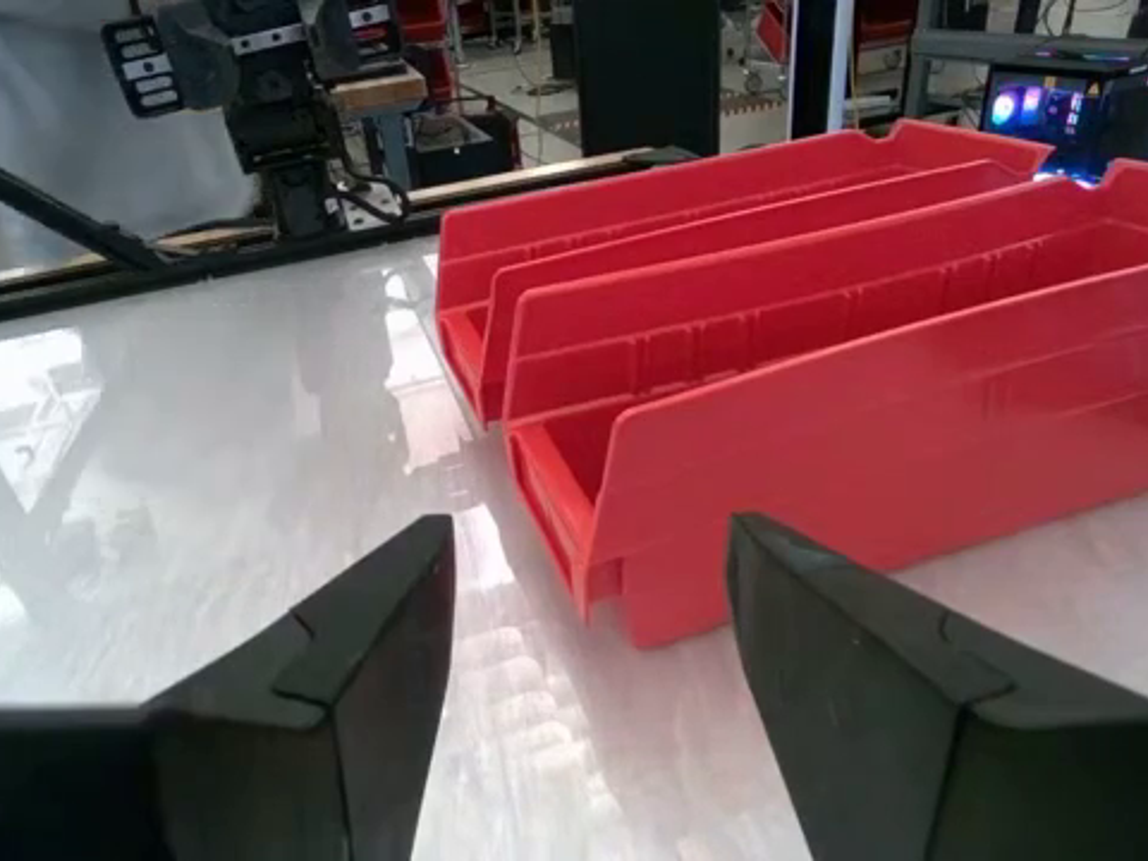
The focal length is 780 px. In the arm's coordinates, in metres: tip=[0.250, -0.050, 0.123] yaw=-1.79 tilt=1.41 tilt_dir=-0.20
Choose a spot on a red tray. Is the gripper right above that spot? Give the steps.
Red tray: pixel (912, 381)
Spot straight below the gripper: below the picture
Gap right in the picture: about 0.105 m
Gap up in the picture: about 0.126 m
Picture right, in the arm's axes = (cos(yaw), sin(yaw)) = (cos(-1.79), sin(-1.79)) = (-0.217, -0.976)
Picture up, in the arm's axes = (-sin(yaw), cos(yaw)) = (0.976, -0.217)
Move = gap right * picture right + gap up * picture up = 0.105 * (-0.217, -0.976) + 0.126 * (0.976, -0.217) = (0.100, -0.130) m
Goal = tip + move = (0.250, -0.050) + (0.100, -0.130) = (0.350, -0.180) m
Length of the move = sqrt(0.100^2 + (-0.130)^2) = 0.164 m
Lined up (within 0.02 m)? 0.164 >= 0.02, so no
